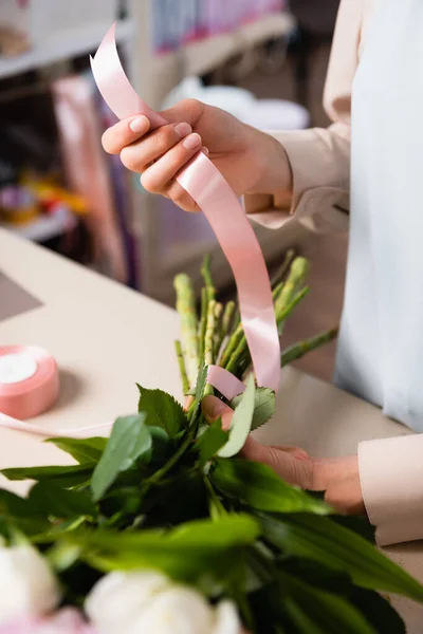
Is the pink ribbon at column 221, row 225 out past 100cm from the camera? (Y/N)
=> N.
Give me the range from the camera to the tied stalk at column 188, row 324. Report lengths in centimeters. Digits only.
=> 90
The point at column 217, row 480 is how far from the camera? Report lengths in centimeters. Digits only.
=> 66
From the viewpoint of this shot, is the point at column 58, row 349 under 200cm away? (Y/N)
=> Y.
i need the depth for the point at column 260, row 297
Report lengths in centimeters. Digits only.
=> 84
Find the distance between the point at column 44, row 403 and the camera. Report lengths in centimeters. Digits only.
=> 86
